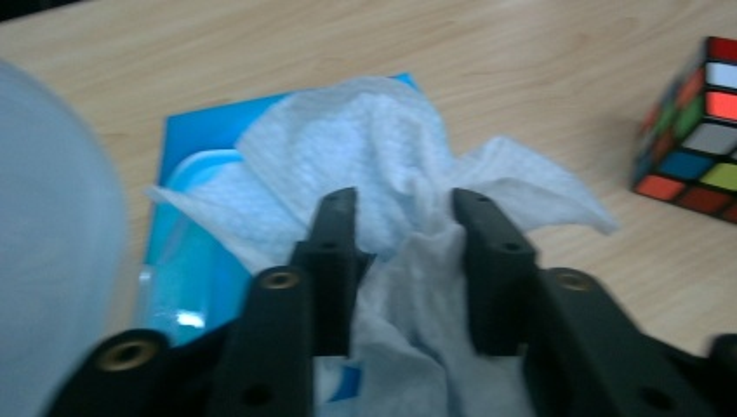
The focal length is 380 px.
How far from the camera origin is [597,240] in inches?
7.30

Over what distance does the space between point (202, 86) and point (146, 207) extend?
10.4cm

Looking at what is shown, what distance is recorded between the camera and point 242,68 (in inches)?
10.95

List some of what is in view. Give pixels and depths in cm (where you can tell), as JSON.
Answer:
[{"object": "blue wipe pack", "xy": [186, 146], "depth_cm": 14.7}, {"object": "crumpled white wipe", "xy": [365, 146]}, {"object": "scrambled colour cube", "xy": [696, 131], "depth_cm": 15.6}]

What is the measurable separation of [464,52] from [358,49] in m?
0.08

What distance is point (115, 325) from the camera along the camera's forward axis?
7.18 inches

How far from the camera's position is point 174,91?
27.1 cm

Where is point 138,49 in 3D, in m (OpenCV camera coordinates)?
(-0.186, -0.129, 0.302)

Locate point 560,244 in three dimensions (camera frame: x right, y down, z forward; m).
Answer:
(0.095, 0.017, 0.186)

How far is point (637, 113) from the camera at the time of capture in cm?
22.6

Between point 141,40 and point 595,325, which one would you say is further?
point 141,40

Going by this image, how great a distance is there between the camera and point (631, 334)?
5.6cm

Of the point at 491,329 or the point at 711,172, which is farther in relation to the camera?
the point at 711,172

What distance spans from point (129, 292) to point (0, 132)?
6.00 inches

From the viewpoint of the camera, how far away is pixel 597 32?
26.9cm

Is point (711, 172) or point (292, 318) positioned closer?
point (292, 318)

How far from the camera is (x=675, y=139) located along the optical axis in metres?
0.17

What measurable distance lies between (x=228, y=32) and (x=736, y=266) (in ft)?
1.17
